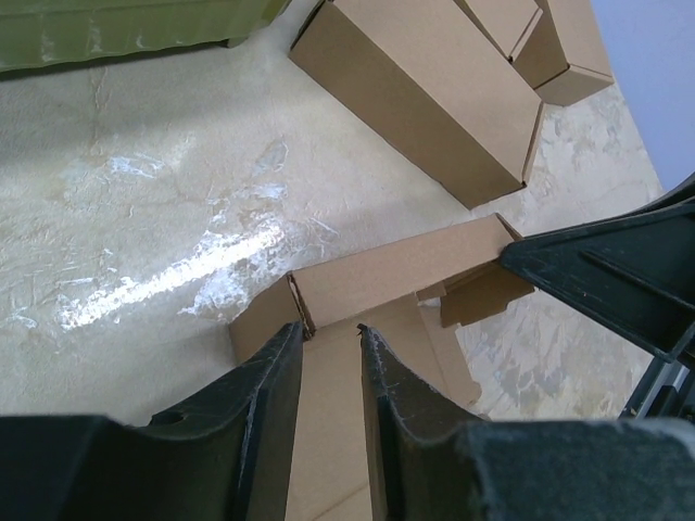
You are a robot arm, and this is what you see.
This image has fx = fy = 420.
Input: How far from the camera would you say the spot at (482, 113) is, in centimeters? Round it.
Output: 29
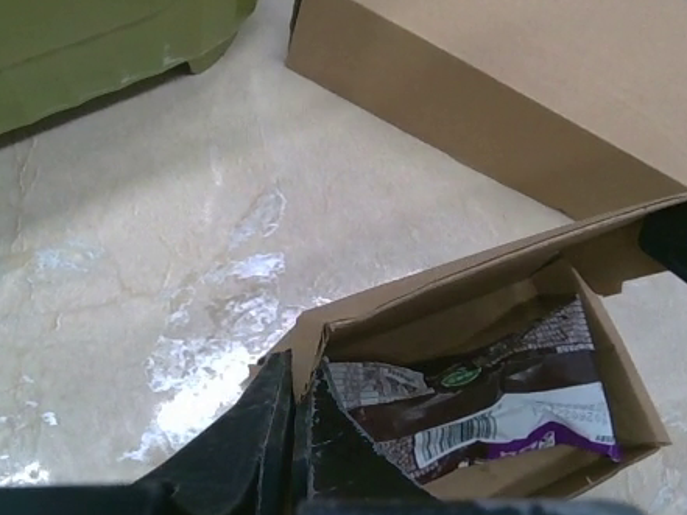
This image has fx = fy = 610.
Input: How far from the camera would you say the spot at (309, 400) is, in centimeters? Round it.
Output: 11
